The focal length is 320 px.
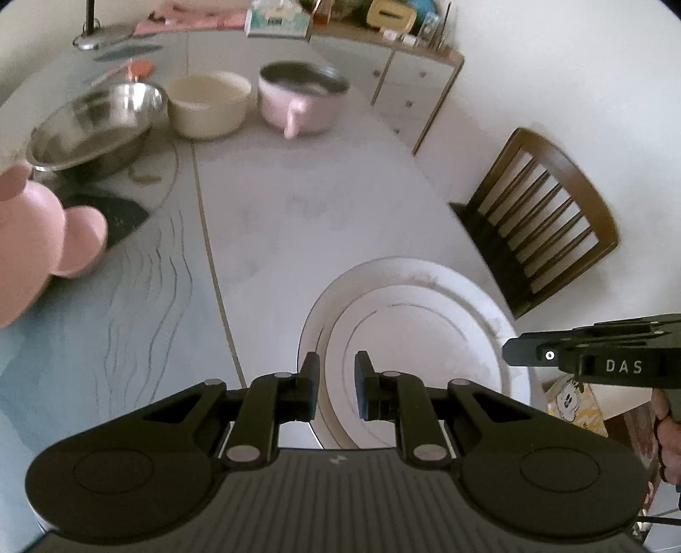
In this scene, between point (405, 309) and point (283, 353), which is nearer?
point (283, 353)

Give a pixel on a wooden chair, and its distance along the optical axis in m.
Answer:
[541, 213], 0.815 m

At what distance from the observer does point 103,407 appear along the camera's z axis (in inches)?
6.75

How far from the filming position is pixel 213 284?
250mm

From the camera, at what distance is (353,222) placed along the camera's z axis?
0.330 m

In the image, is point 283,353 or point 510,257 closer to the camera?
point 283,353

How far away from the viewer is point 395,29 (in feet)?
2.808

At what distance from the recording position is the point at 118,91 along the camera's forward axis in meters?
0.287

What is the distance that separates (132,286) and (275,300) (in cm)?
12.4

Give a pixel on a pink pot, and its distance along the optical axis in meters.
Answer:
(302, 100), 0.306 meters

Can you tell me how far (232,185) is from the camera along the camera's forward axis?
1.031 ft

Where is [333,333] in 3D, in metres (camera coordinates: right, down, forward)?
(-0.003, 0.037, 0.230)

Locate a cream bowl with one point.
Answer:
[209,104]

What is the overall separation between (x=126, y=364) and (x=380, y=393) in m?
0.197

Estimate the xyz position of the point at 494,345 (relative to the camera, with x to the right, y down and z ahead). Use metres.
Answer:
(0.143, 0.057, 0.262)

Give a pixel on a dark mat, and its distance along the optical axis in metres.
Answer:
[111,213], 0.256 metres

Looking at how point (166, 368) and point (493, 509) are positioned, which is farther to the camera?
point (166, 368)

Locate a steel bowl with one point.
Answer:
[94,128]

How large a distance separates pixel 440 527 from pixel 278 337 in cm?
21.4

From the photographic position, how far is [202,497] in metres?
0.044

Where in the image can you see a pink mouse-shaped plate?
[38,243]

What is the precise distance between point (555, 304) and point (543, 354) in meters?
0.886

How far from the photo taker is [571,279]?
0.720 meters
